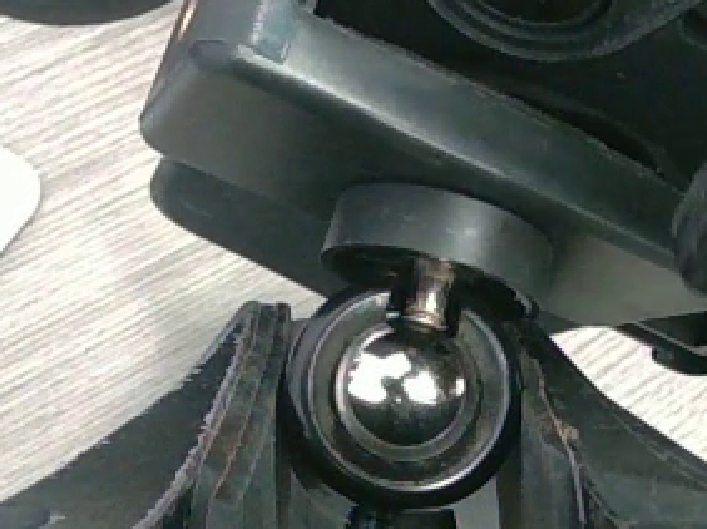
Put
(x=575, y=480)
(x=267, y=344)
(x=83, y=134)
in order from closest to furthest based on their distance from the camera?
(x=575, y=480)
(x=267, y=344)
(x=83, y=134)

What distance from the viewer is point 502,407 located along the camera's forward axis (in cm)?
11.2

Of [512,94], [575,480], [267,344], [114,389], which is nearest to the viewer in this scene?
[575,480]

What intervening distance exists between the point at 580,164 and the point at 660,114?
0.010 metres

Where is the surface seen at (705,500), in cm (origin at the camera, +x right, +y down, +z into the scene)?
(2.8, 1.9, 7.8)

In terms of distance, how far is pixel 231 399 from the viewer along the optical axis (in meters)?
0.108

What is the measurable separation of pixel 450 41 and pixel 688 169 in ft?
0.103

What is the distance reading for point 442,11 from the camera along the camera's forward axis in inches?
3.76

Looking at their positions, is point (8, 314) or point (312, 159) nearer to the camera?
point (312, 159)

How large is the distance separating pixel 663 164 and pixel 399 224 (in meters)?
0.031

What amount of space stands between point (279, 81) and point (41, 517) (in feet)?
0.150

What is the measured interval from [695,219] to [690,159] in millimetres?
27

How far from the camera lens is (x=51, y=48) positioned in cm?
31.2

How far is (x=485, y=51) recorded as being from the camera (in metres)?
0.101

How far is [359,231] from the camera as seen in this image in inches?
4.35

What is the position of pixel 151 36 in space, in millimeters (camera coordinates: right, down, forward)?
(-64, -73, 318)

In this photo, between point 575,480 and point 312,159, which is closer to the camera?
point 575,480

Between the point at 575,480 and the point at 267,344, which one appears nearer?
the point at 575,480

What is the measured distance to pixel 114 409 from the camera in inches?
10.92

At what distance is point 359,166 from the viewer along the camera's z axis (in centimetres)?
10.8

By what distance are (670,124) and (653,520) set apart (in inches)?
1.83

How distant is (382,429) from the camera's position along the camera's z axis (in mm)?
109

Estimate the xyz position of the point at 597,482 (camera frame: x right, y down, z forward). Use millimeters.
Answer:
(21, 19, 83)
